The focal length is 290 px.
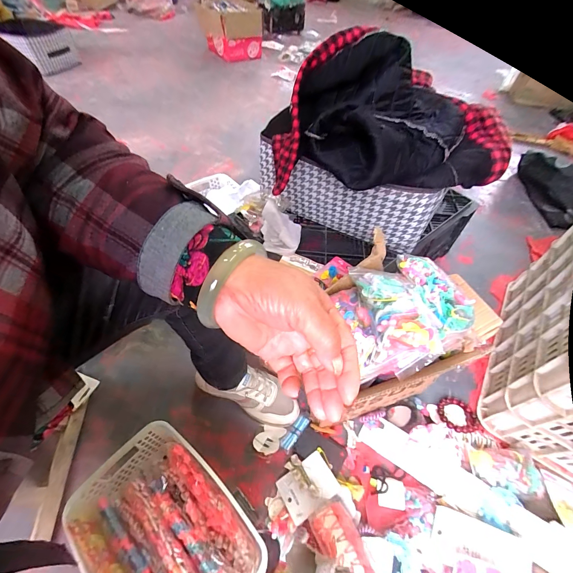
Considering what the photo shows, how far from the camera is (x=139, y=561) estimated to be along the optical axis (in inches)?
16.97

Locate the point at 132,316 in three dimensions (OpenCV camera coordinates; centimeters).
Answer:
(-18.7, 3.7, 35.7)

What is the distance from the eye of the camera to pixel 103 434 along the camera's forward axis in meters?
0.61

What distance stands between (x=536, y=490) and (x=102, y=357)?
3.078ft

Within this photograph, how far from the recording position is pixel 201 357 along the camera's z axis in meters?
0.50

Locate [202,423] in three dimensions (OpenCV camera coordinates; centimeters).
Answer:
(-18.2, 29.5, 63.2)

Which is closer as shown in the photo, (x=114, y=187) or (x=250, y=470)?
(x=114, y=187)

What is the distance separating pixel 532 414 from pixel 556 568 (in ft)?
0.74

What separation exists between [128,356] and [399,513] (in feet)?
2.17

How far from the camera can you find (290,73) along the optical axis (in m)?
1.91

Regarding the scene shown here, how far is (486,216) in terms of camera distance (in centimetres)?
107.2

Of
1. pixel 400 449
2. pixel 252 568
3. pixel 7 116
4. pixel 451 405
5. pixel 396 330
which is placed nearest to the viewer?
pixel 7 116

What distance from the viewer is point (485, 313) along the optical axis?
1.714ft

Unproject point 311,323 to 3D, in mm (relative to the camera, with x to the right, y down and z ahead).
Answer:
(16, 25, 195)

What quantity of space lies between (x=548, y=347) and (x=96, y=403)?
2.988 ft

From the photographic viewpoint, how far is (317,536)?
44.7 cm

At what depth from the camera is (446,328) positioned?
0.43 m

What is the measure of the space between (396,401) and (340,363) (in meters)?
0.53

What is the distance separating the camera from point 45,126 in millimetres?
216

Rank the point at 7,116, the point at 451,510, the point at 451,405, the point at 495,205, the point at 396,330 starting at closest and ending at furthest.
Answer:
the point at 7,116, the point at 396,330, the point at 451,510, the point at 451,405, the point at 495,205

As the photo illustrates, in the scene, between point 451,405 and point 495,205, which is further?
point 495,205

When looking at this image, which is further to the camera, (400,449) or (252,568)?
(400,449)

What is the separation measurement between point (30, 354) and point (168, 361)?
526 millimetres
